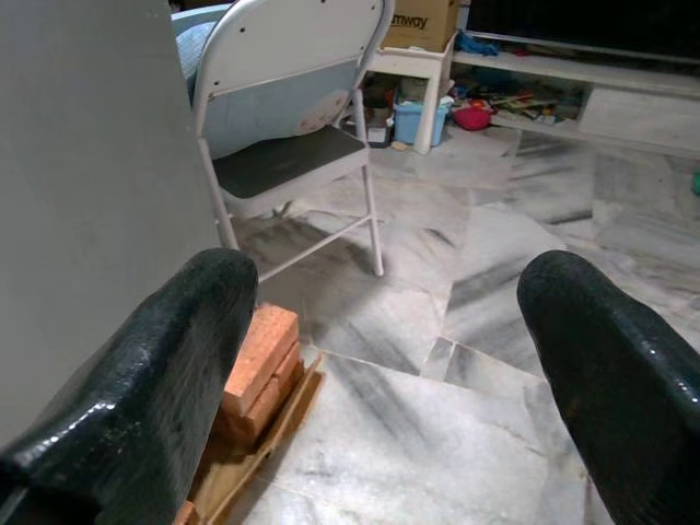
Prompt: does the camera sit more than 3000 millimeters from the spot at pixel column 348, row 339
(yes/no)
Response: No

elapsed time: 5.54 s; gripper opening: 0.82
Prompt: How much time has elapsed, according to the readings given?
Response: 5.54 s

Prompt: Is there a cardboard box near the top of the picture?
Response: Yes, there is

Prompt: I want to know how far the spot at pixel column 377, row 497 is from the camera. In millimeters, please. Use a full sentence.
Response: From the lens, the spot at pixel column 377, row 497 is about 797 millimeters away.

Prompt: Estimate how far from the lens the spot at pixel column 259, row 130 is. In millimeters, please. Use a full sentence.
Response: Measured from the camera, the spot at pixel column 259, row 130 is 898 millimeters away.

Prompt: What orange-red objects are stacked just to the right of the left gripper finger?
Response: Bricks

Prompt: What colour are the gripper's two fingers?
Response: Black

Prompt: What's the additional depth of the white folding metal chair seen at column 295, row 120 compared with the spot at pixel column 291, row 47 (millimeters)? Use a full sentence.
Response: Along the viewing axis, the white folding metal chair seen at column 295, row 120 lies beyond the spot at pixel column 291, row 47 by 207 millimeters.

